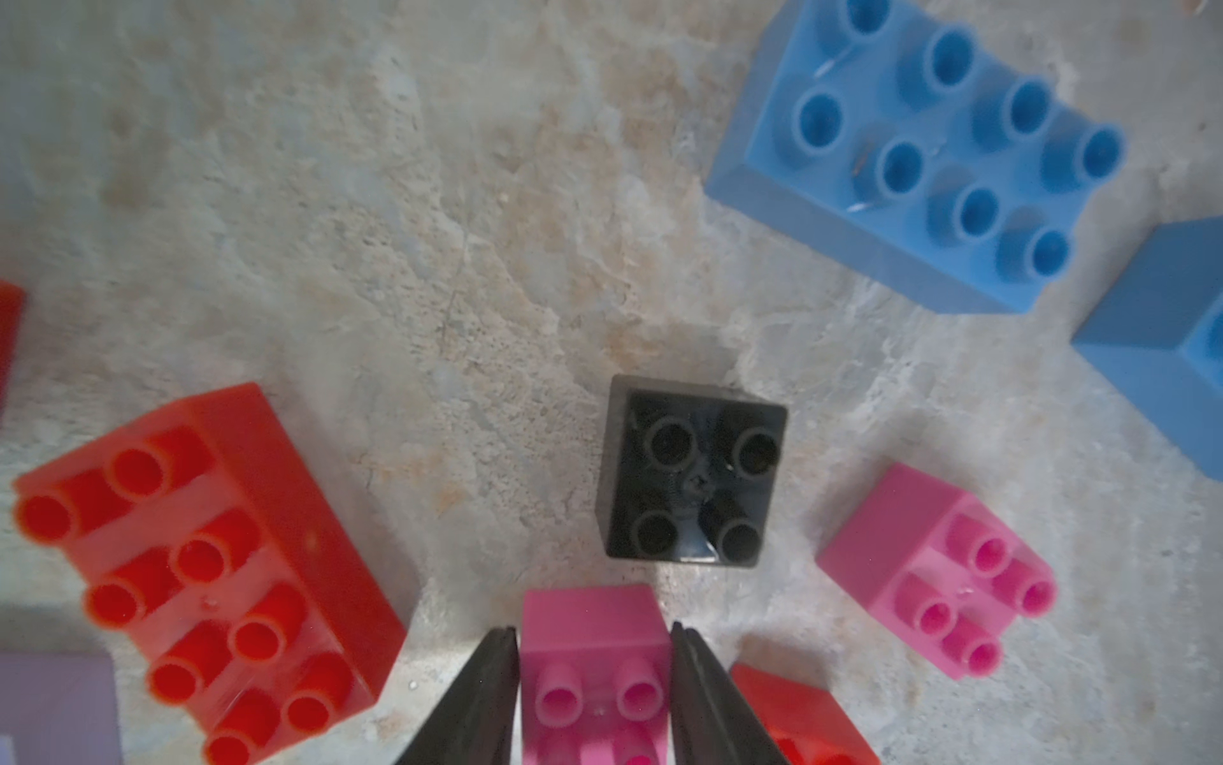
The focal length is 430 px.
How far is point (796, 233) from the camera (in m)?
0.083
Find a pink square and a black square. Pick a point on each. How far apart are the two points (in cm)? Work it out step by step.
Pink square: pixel (596, 641), depth ~ 8.1 cm
Black square: pixel (690, 439), depth ~ 7.6 cm
Offset in the image plane ~ 4.0 cm
Depth offset = 8.1 - 7.6 = 0.5 cm
Total distance = sqrt(offset in the image plane**2 + depth offset**2) = sqrt(4.0**2 + 0.5**2) = 4.0 cm
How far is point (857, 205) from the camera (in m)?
0.071
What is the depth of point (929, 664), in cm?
11.2
